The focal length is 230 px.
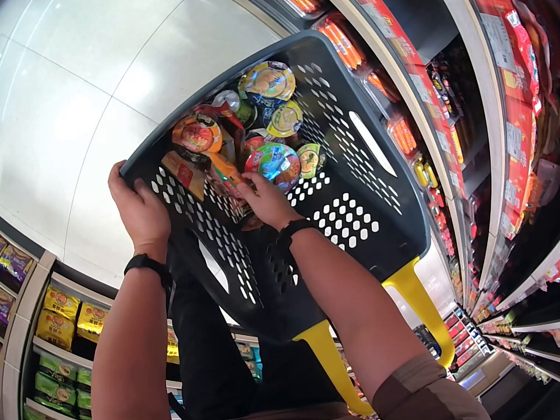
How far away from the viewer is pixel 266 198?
43.6cm

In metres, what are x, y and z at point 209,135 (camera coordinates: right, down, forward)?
(-0.143, -0.153, 0.431)

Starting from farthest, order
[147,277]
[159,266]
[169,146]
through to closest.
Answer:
1. [169,146]
2. [159,266]
3. [147,277]

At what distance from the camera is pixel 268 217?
16.94 inches

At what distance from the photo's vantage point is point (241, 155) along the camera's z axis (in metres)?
0.572

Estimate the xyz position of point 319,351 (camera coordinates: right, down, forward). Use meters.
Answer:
(0.077, 0.274, 0.376)

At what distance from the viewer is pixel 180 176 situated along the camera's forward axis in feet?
1.404

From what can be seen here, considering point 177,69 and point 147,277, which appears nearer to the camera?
point 147,277

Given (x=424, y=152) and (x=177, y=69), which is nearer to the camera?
(x=177, y=69)

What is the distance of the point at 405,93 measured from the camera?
435 millimetres

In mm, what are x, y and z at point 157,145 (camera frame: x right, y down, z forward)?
(-215, -115, 349)

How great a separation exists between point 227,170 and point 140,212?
214 mm

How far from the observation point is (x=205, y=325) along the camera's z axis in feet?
1.550

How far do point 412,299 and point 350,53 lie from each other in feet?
2.081

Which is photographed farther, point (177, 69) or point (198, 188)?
point (177, 69)

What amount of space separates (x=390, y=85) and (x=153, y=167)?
717mm

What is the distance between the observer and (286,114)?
55.9 centimetres

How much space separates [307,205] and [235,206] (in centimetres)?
19.2

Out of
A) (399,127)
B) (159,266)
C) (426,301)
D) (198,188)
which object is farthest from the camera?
(399,127)

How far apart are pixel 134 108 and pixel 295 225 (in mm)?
642

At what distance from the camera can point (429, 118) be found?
0.475 metres

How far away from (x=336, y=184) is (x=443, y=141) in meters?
0.357

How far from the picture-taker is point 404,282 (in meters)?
0.371
